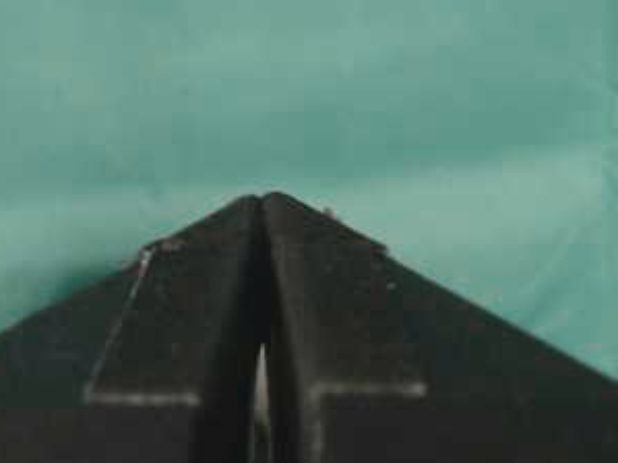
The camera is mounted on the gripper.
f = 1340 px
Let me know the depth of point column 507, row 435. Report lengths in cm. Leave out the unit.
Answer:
8.6
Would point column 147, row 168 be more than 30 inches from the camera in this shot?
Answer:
Nope
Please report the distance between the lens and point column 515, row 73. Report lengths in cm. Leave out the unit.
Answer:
33.3
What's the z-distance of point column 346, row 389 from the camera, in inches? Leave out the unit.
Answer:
3.6
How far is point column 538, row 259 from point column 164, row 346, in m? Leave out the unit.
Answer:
0.261
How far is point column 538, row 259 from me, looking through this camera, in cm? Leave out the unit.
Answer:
35.0
